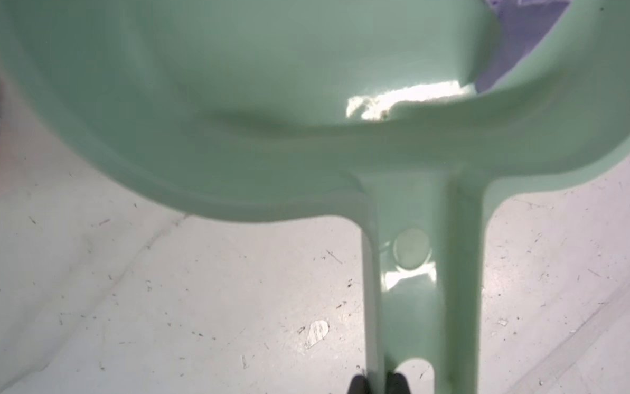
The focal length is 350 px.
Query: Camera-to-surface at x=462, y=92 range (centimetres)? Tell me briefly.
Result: About 9.1 cm from the camera.
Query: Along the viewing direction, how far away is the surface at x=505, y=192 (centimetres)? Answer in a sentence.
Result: That's 7.2 cm.
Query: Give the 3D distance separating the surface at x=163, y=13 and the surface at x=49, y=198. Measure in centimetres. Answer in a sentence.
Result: I'd say 17.6 cm.
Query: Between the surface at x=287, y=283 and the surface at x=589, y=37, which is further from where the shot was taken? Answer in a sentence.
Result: The surface at x=287, y=283, it's more distant.
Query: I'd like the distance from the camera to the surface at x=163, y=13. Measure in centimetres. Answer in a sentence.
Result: The camera is 8.1 cm from the surface at x=163, y=13.
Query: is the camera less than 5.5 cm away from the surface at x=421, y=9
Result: no
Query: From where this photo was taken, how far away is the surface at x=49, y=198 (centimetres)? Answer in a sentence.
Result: It's 21.7 cm away.
